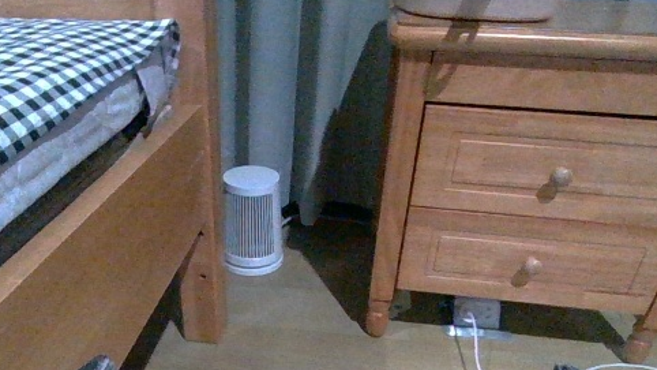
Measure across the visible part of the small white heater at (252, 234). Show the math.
Physical span: about 20.8 cm
Endpoints: (251, 165), (254, 274)
Span in the image = sqrt((254 - 251)^2 + (274 - 165)^2) = 109 px
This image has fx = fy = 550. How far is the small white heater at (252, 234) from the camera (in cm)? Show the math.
Depth = focal length * physical span / span in the image = 550 * 20.8 / 109 = 105.0 cm
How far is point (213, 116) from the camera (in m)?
0.72
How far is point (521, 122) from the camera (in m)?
0.70
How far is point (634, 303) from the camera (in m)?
0.81
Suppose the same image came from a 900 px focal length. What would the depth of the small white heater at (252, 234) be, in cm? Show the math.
Depth = focal length * physical span / span in the image = 900 * 20.8 / 109 = 171.7 cm
